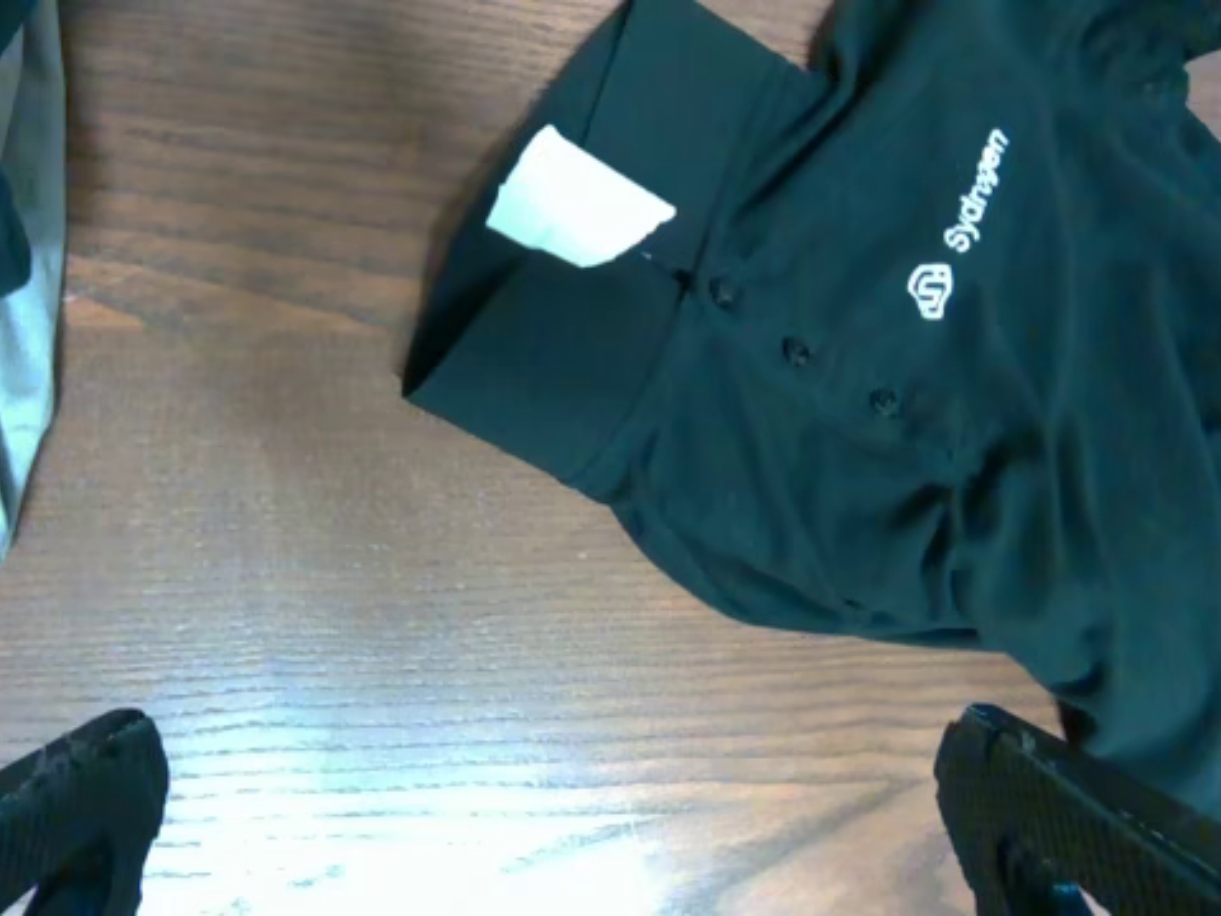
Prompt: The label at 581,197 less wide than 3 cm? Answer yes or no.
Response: No.

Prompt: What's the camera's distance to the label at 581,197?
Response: Approximately 31.2 cm.

